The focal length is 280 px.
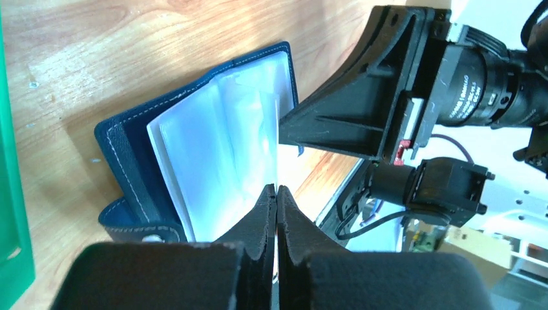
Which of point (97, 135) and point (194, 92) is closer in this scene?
point (97, 135)

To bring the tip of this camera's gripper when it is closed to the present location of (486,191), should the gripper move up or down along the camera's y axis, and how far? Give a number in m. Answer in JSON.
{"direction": "down", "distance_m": 0.024}

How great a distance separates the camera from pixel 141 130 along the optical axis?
145mm

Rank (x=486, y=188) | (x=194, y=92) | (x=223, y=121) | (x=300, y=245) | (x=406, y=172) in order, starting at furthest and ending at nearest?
(x=406, y=172)
(x=486, y=188)
(x=223, y=121)
(x=194, y=92)
(x=300, y=245)

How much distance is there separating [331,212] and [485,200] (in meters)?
0.19

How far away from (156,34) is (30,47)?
5.4 cm

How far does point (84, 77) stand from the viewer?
12.4cm

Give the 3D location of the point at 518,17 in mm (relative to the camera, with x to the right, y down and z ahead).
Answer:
(384, -224, 443)

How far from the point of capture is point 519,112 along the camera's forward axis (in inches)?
7.52

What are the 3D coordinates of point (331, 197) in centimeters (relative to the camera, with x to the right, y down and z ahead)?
(6.8, 5.3, 36.7)

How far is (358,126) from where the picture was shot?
0.670 feet

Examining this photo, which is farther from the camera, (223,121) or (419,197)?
(419,197)

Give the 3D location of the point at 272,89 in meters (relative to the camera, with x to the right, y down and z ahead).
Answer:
(-0.005, -0.052, 0.212)

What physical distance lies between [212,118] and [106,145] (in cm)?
6.5

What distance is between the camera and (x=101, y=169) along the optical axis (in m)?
0.14

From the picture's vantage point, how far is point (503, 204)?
1.076ft

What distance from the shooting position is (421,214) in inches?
14.25

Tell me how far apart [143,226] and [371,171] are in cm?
34.4

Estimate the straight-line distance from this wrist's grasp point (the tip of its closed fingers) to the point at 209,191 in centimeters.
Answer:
6.3

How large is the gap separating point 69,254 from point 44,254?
0.01m

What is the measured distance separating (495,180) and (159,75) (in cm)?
39.6

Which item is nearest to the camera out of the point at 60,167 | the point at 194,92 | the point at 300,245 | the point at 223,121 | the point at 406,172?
the point at 300,245

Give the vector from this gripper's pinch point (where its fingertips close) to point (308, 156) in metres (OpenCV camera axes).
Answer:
(0.033, -0.019, 0.149)

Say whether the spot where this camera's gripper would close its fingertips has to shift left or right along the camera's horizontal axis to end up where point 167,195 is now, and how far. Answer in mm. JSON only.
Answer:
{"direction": "left", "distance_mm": 65}

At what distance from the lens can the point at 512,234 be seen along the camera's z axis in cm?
33.1

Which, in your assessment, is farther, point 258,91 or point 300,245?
point 258,91

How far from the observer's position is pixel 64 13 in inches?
4.49
